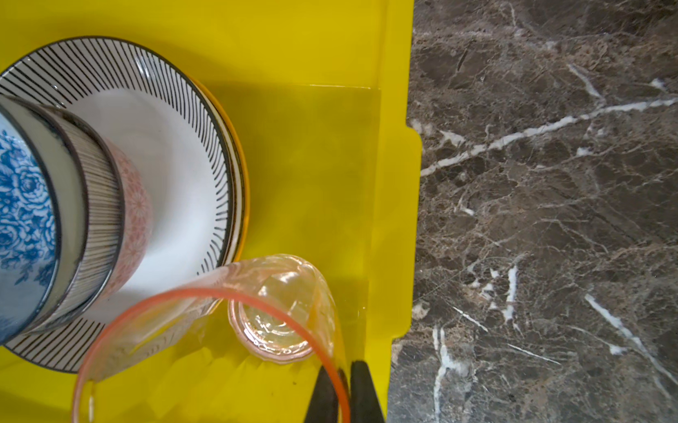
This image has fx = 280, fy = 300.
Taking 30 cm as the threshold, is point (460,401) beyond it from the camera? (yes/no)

No

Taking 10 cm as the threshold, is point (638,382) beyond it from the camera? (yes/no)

Yes

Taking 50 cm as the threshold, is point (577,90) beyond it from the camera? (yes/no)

No

